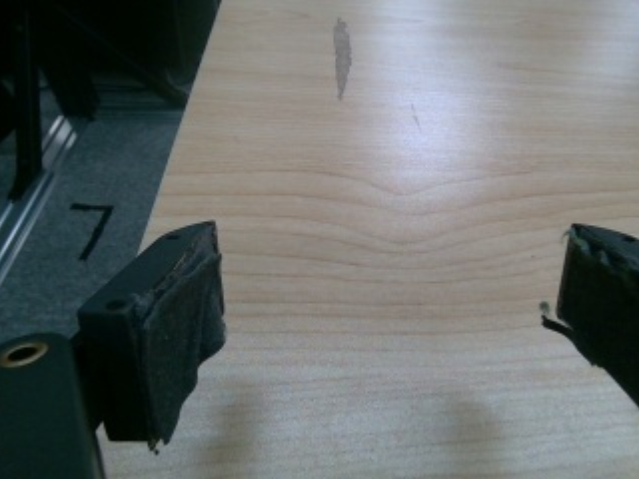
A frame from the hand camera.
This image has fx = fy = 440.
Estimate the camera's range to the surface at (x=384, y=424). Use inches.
It's roughly 4.5 inches from the lens.
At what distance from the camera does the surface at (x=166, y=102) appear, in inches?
Somewhere near 53.3 inches.
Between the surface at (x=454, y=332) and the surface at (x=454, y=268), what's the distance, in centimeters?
Roughly 2.5 centimeters.
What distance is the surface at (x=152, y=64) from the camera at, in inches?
It's roughly 51.6 inches from the lens.
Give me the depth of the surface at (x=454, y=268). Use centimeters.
It's about 14.7 centimeters away.
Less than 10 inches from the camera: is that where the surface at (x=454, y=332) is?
Yes.
